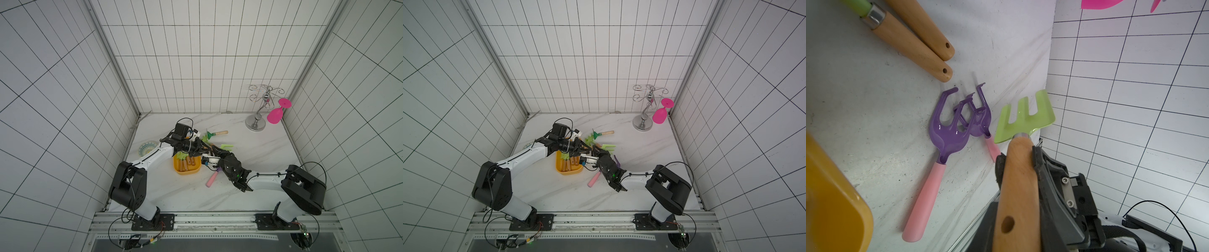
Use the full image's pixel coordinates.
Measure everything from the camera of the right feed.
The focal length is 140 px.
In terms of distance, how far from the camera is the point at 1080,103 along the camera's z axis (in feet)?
2.087

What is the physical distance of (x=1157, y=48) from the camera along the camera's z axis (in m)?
0.478

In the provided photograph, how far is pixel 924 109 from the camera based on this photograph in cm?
19.3

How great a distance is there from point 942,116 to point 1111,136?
668mm

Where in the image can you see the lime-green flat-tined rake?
(1024, 112)

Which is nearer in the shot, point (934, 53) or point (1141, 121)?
point (934, 53)

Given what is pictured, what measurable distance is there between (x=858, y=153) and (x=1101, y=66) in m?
0.704

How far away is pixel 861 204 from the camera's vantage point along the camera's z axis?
0.104 metres

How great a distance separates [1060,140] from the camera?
2.395ft

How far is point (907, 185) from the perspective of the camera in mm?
196

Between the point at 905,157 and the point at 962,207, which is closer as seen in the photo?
the point at 905,157

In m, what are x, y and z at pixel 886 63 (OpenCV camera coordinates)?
(-0.133, -0.061, 0.147)

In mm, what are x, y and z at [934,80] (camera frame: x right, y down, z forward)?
(-109, -60, 195)

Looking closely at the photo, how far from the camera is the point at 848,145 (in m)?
0.136

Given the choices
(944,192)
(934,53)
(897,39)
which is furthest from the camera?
(944,192)

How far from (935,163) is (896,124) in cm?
7.5

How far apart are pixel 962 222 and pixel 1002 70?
34.4cm

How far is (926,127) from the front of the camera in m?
0.200
